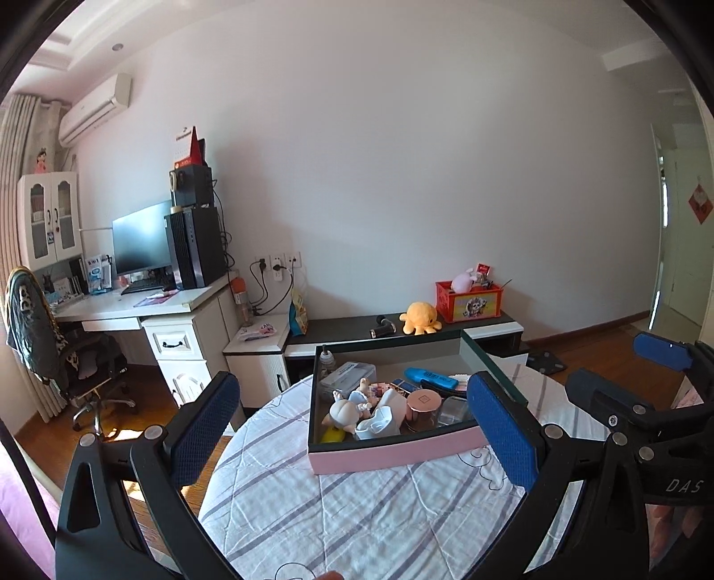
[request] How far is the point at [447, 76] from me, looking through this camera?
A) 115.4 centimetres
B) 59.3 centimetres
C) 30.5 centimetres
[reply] A
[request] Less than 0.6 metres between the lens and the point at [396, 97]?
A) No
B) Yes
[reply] A
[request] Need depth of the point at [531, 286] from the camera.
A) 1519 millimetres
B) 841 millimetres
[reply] A
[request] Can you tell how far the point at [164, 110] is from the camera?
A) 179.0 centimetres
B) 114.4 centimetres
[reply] B
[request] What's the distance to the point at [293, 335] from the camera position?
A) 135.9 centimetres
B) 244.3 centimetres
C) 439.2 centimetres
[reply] A
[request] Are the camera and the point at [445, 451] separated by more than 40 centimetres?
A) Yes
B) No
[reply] B
